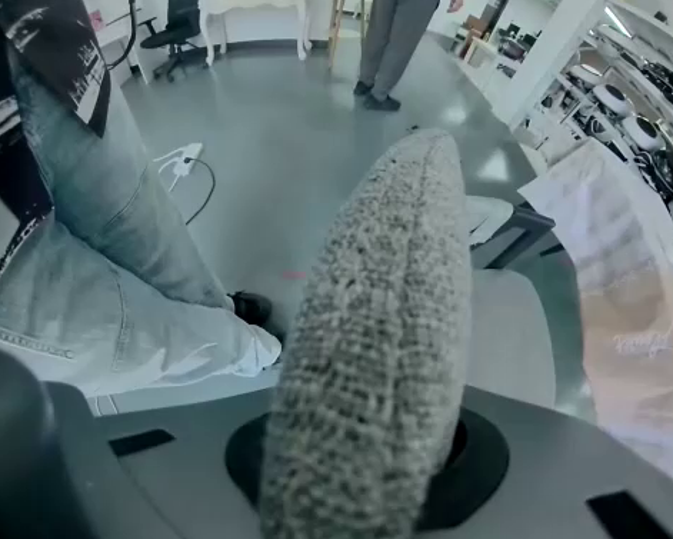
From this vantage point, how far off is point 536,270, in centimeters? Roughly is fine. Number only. 96
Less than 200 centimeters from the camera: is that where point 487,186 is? yes
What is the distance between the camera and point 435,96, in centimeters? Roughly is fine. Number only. 156
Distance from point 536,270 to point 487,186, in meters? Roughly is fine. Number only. 0.64
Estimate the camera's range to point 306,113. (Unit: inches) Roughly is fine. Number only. 50
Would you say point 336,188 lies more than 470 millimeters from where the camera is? yes
